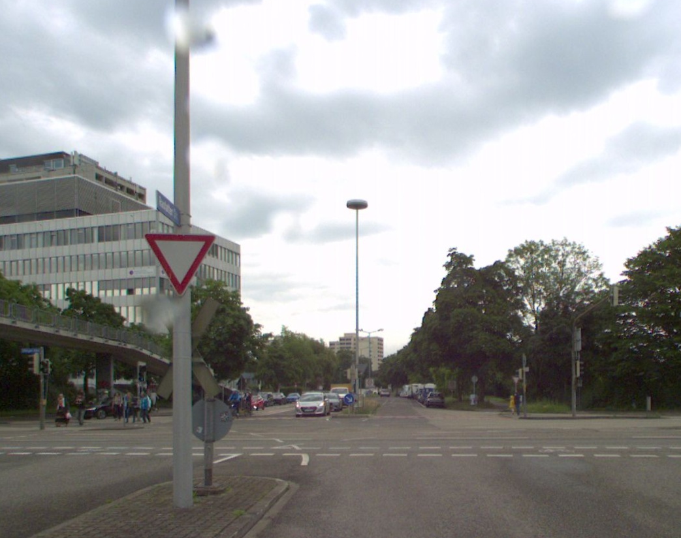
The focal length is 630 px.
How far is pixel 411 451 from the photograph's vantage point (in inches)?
519

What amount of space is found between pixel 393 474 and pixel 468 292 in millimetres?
48477

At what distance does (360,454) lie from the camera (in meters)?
12.6

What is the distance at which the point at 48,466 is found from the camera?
1165cm

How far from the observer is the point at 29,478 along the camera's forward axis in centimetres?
1015

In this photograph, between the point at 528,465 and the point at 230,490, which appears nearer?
the point at 230,490

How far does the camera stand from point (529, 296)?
200 ft

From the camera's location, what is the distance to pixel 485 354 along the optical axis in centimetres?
5911

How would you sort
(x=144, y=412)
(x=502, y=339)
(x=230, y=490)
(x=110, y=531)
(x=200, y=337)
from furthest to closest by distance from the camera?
1. (x=502, y=339)
2. (x=200, y=337)
3. (x=144, y=412)
4. (x=230, y=490)
5. (x=110, y=531)

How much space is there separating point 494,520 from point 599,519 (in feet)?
3.77

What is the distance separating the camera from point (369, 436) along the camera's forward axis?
1862cm

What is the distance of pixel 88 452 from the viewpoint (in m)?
15.1

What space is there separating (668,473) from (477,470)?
9.65ft

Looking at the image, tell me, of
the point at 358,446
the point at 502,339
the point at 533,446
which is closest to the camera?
the point at 533,446

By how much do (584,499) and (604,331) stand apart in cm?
4424

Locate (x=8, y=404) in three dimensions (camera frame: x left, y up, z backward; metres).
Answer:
(26.16, -10.81, -51.24)

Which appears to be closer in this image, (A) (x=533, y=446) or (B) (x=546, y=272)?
(A) (x=533, y=446)

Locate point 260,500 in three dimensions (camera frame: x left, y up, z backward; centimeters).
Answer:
(99, -284, -761)

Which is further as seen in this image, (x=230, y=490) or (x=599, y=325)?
(x=599, y=325)

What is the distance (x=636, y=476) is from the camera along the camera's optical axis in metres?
8.82

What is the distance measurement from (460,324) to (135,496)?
1904 inches

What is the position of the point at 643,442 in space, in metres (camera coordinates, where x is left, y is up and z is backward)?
(-7.45, -4.15, -14.54)

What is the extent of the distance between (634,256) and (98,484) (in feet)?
153
